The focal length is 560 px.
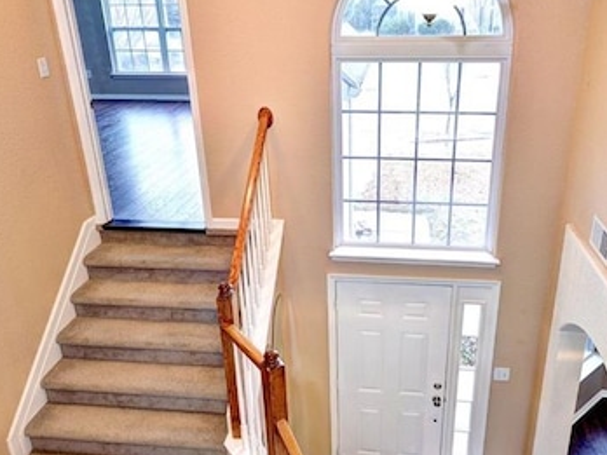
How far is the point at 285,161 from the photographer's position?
4.16 metres

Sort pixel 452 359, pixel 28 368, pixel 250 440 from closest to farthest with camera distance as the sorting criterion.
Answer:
pixel 250 440
pixel 28 368
pixel 452 359

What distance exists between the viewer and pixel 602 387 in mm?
5894

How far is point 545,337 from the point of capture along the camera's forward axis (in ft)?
14.0

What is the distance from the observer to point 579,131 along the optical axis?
355 cm

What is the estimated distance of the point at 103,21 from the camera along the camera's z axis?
8531mm

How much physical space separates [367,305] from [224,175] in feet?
5.09

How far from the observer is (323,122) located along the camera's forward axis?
4.00 m

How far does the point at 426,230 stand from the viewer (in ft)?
14.3

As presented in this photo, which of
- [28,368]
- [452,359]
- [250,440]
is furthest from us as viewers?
[452,359]

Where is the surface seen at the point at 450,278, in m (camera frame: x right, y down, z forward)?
(1.16, 0.39, 4.32)

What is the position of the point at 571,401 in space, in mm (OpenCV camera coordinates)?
(1985, 1289, 4042)

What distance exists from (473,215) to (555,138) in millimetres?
831

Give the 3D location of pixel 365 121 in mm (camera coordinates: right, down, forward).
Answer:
(460, -780, 4074)

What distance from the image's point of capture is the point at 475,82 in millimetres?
3810

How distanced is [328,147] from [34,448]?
2.76 m

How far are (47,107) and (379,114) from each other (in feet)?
7.44

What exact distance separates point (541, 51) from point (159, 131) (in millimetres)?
4782

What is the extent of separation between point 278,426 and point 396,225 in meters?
2.16

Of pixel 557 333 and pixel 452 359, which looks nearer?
pixel 557 333

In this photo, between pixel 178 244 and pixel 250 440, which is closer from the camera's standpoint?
pixel 250 440

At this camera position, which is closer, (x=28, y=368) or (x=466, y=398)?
(x=28, y=368)

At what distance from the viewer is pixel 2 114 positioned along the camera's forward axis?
11.5ft
